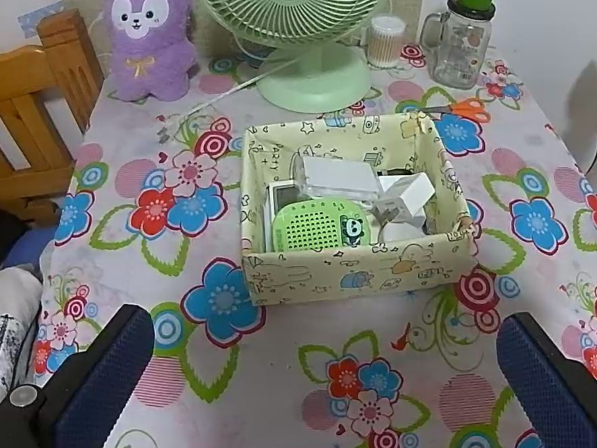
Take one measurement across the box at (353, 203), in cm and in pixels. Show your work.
Physical size ≈ 17.4 cm
Edges: (346, 118), (362, 294)
Apparent size = √((362 - 346)² + (294 - 118)²) = 177 px
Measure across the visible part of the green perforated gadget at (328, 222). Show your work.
Physical size ≈ 8.8 cm
Edges: (273, 227), (366, 219)
Apparent size = √((366 - 273)² + (227 - 219)²) = 93 px
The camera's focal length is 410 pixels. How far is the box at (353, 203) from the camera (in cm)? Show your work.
Distance from the camera = focal length · physical size / apparent size = 410 · 17.4 / 177 = 40.3 cm
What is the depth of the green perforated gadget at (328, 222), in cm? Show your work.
Distance from the camera = focal length · physical size / apparent size = 410 · 8.8 / 93 = 38.8 cm
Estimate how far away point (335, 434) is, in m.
0.312
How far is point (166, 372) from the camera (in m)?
0.341
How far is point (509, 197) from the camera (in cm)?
47.8
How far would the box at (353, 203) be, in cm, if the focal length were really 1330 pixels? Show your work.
Distance from the camera = focal length · physical size / apparent size = 1330 · 17.4 / 177 = 130.7 cm
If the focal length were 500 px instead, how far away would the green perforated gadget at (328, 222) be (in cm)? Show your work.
Distance from the camera = focal length · physical size / apparent size = 500 · 8.8 / 93 = 47.3 cm
